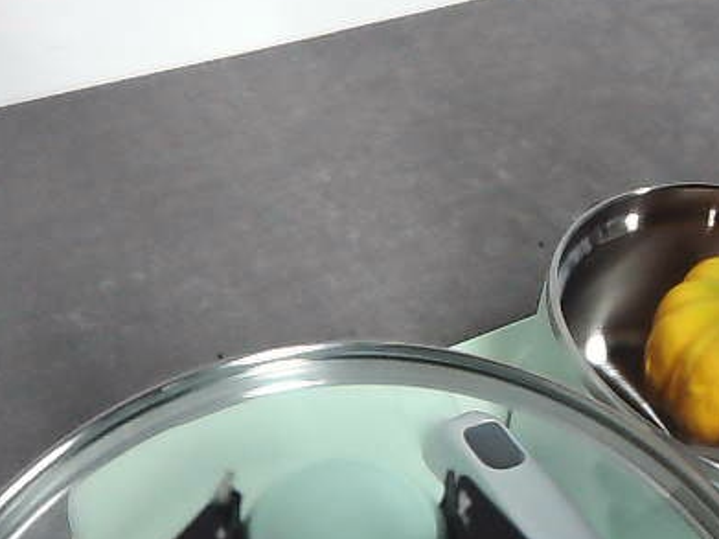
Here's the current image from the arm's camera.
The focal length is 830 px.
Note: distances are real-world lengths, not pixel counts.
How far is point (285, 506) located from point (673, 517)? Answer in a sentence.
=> The direct distance between point (285, 506) and point (673, 517) works out to 89 mm.
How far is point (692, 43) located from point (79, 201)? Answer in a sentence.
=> The direct distance between point (692, 43) and point (79, 201) works out to 524 mm.
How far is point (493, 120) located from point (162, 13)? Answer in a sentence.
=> The direct distance between point (493, 120) and point (162, 13) works out to 259 mm.
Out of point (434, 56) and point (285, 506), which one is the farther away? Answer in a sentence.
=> Of point (434, 56) and point (285, 506), the one farther from the camera is point (434, 56).
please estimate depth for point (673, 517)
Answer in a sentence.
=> The distance from the camera to point (673, 517) is 161 mm.
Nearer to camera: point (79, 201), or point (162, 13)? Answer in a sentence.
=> Checking point (79, 201) against point (162, 13), the one with less depth is point (79, 201).
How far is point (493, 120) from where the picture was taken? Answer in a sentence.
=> From the lens, point (493, 120) is about 639 mm away.
